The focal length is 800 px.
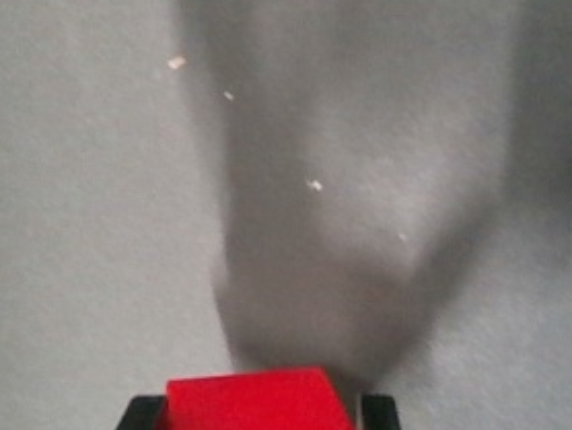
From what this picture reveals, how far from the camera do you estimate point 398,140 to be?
5.96 inches

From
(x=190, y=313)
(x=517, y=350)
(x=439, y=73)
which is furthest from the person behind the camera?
(x=190, y=313)

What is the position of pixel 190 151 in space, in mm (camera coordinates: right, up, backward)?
(-20, 13, -167)

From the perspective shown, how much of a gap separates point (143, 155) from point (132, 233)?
0.069 feet

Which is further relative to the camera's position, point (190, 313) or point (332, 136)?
point (190, 313)

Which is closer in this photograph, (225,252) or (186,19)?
(186,19)

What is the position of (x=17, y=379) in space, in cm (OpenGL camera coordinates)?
(-7.4, -4.5, -22.2)

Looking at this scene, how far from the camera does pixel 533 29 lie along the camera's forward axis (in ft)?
0.437

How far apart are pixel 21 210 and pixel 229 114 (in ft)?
0.206

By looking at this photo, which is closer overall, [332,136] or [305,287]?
[332,136]

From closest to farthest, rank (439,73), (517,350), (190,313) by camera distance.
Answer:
(439,73) → (517,350) → (190,313)

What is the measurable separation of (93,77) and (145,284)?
0.170 ft

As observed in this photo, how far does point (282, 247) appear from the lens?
172mm

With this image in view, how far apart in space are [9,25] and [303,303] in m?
0.086

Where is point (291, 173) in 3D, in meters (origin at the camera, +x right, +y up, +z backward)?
(0.001, 0.009, -0.162)

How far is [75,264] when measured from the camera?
193 millimetres

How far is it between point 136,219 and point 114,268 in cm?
1.7

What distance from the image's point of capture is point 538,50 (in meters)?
0.135

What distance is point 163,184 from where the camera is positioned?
0.568 ft

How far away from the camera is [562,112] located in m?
0.139

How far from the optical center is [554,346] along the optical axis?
0.538ft

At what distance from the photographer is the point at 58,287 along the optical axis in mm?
199

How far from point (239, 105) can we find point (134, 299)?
2.40 inches
